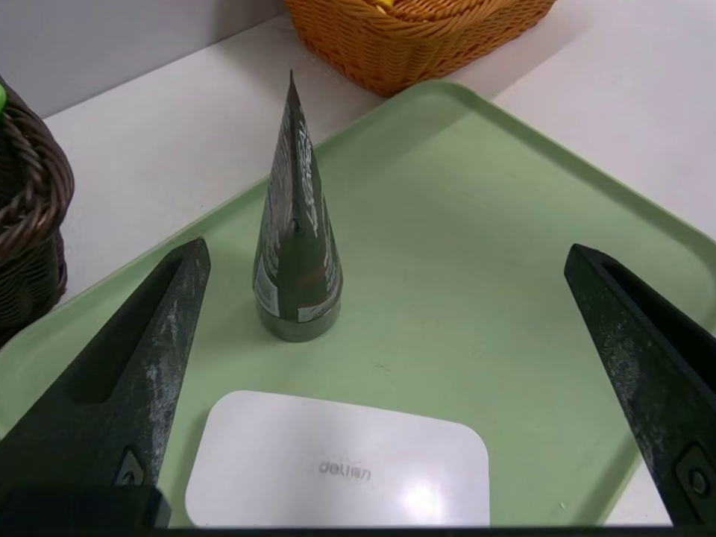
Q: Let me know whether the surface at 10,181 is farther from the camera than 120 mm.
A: Yes
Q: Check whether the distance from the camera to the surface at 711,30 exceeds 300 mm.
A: Yes
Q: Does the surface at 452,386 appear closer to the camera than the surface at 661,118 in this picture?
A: Yes
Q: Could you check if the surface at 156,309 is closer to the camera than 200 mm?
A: Yes
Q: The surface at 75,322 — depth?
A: That's 260 mm.
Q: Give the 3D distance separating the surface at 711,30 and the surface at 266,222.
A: Around 542 mm, point to point.
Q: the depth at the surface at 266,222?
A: 215 mm.
